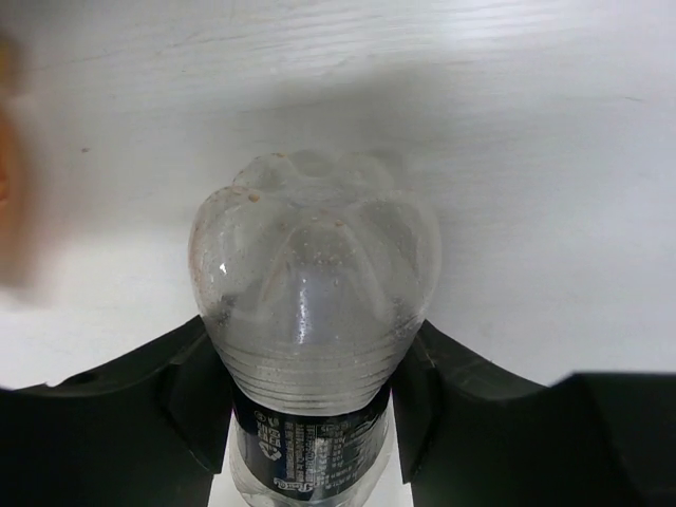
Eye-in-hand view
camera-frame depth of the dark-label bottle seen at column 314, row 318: 10.2 cm.
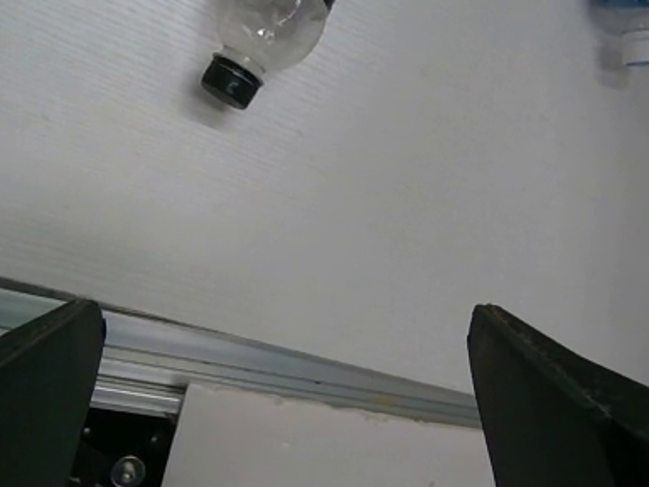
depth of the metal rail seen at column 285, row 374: 43.0 cm.
